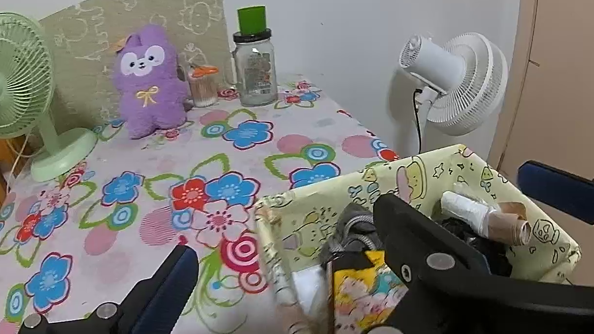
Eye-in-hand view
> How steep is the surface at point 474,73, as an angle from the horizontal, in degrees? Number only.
62
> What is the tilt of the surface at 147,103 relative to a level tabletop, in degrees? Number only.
66
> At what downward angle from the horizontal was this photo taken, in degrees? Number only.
36
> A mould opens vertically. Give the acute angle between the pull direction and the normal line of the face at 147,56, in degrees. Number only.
39
